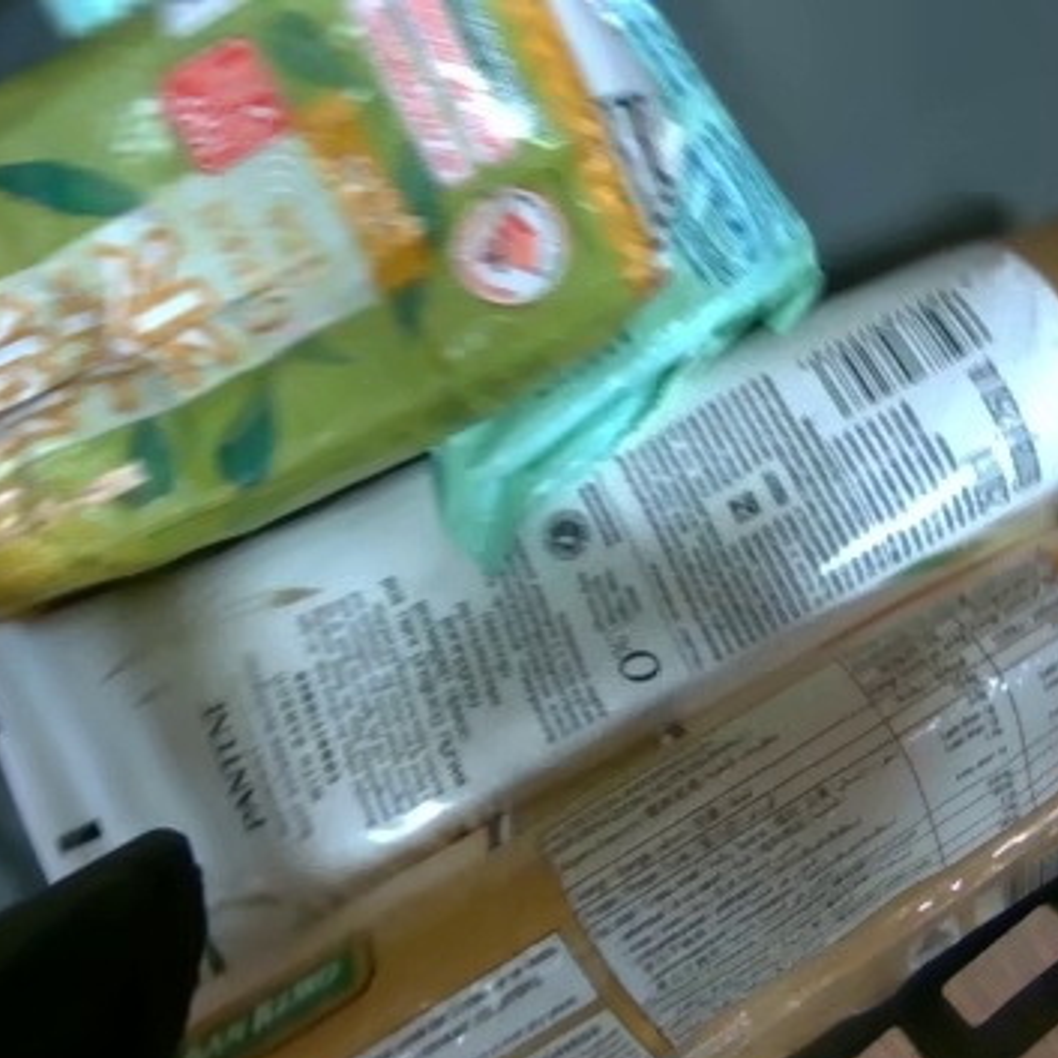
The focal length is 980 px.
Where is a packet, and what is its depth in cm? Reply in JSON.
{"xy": [259, 241], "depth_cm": 12.9}
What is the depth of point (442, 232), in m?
0.126
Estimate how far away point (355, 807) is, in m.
0.152
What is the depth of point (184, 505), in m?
0.136
